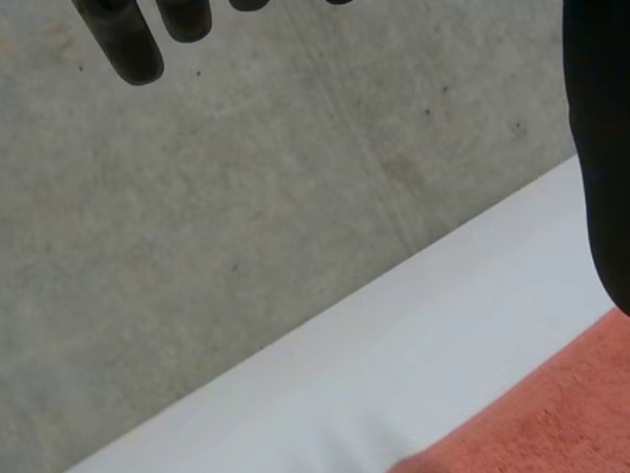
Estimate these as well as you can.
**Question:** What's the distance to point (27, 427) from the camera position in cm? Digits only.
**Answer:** 62.7

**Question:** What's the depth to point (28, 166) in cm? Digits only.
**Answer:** 60.8

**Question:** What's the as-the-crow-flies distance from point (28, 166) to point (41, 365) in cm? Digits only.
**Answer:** 21.6

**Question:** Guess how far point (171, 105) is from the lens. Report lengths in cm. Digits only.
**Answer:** 63.5

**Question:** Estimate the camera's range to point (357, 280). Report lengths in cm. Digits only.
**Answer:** 69.5

